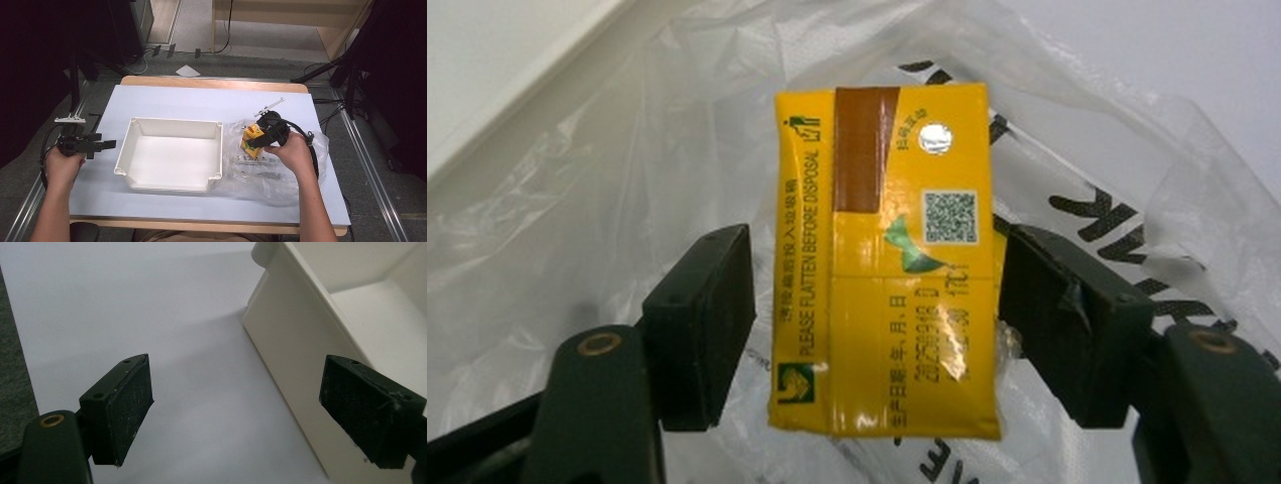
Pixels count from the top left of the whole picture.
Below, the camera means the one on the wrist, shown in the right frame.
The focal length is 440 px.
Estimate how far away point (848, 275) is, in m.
0.076
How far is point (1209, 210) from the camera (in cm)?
12.7
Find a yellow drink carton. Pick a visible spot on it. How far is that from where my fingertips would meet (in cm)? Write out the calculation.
Where the fingertips would meet: at (888, 267), depth ≈ 11.2 cm
Yellow drink carton: at (885, 202), depth ≈ 7.8 cm
Forward = object depth − fingertip depth = 7.8 − 11.2 = -3.4 cm
Right of the fingertips ≈ -0.3 cm
Down from the fingertips ≈ -1.3 cm
Straight-line distance = √(forward² + right² + down²) = √((-3.4)² + (-0.3)² + (-1.3)²) = 3.7 cm
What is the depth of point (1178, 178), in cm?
12.5
